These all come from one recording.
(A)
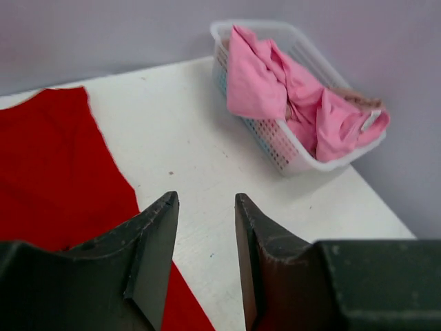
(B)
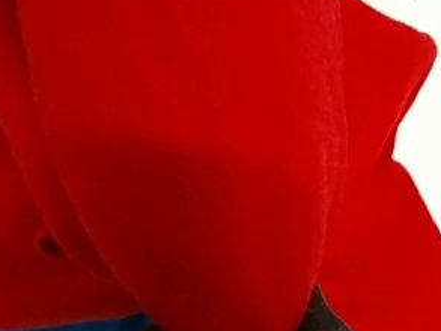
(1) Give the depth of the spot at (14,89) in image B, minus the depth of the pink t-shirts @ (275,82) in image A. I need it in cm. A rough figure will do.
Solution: -36
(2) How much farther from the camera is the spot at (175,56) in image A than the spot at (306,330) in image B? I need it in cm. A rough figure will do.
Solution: 47
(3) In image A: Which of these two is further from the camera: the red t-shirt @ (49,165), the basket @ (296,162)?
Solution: basket
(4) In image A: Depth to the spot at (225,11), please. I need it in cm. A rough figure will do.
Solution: 54
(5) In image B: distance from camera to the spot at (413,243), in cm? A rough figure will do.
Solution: 21
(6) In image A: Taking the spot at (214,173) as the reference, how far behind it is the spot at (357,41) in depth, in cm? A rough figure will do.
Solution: 10
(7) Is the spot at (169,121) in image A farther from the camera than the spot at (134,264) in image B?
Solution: yes
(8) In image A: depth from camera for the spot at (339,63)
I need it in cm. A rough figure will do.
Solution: 60
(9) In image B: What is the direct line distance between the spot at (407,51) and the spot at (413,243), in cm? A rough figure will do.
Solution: 7
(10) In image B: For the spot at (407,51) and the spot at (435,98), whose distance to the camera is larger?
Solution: spot at (435,98)
